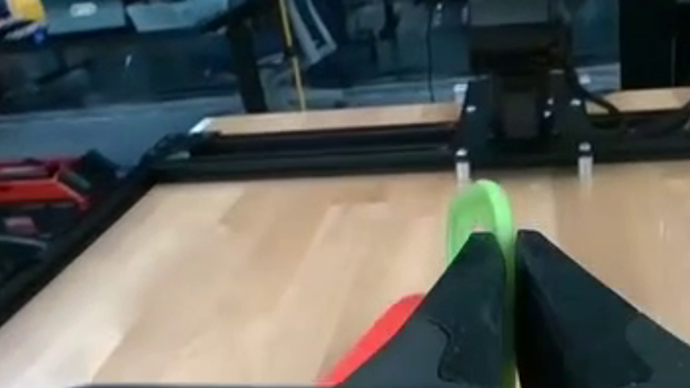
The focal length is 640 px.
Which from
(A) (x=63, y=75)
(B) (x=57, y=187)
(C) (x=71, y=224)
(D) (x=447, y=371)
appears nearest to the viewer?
(D) (x=447, y=371)

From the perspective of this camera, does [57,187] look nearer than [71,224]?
No

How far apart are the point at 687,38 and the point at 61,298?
81.5cm

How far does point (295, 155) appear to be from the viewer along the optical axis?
0.63 metres

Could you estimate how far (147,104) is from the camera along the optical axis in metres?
3.65

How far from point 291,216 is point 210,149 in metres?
0.17

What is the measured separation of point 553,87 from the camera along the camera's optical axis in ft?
1.75

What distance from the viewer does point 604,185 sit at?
50.3 centimetres

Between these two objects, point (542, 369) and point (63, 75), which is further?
point (63, 75)

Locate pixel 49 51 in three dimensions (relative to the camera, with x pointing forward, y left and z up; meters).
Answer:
(1.909, 0.825, 0.408)

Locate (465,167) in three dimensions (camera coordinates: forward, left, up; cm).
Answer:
(55.2, -10.7, 2.3)

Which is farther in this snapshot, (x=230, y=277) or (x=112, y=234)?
(x=112, y=234)

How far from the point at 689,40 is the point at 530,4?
474 mm

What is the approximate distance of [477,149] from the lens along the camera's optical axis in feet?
1.83

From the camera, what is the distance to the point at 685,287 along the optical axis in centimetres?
37.9

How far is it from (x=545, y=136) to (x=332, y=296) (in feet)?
0.81

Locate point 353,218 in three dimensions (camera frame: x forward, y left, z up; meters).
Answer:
(0.533, -0.009, -0.020)

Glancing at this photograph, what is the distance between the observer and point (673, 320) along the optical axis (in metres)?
0.36

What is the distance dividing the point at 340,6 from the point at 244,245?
3047 millimetres

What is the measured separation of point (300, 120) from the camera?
0.73 m

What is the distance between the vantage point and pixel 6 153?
3.29 m

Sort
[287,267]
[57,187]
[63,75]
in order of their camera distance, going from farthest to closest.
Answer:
[63,75] → [57,187] → [287,267]

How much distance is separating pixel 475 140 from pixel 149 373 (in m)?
0.32
